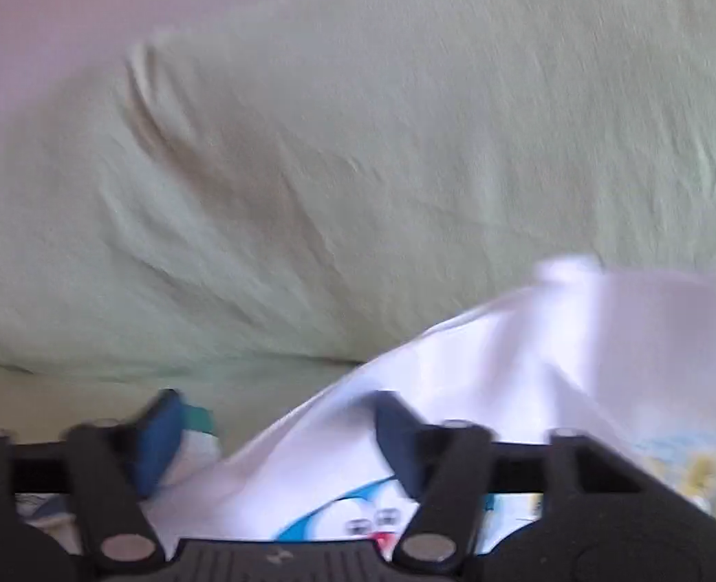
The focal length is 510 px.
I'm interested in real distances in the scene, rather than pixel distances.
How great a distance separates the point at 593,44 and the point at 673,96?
0.102 metres

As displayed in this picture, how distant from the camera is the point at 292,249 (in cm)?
58.5

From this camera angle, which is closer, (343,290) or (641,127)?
(641,127)

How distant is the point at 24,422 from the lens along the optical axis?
0.734m

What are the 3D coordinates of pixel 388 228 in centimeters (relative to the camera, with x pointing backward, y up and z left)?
(-56.1, 6.9, -3.4)

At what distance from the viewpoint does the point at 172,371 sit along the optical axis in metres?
0.697

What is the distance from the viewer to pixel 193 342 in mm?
654

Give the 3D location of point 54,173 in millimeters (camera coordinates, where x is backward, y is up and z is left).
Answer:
(-621, 170, 429)

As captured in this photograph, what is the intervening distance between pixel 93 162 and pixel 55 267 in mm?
189

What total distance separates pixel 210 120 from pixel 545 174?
0.380 metres

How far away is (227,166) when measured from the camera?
56.4 cm

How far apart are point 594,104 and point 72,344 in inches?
30.76

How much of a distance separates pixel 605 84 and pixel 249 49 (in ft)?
1.323

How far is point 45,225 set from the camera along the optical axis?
0.650 meters

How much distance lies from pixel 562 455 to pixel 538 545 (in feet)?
0.095

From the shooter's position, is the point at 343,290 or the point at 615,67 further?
the point at 343,290

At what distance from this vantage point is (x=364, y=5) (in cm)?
52.1

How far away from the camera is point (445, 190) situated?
0.533 m

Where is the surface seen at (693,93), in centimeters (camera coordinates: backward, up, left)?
(-42.2, 19.9, -36.3)

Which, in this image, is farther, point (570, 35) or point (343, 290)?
point (343, 290)

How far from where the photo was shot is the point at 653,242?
1.590 ft
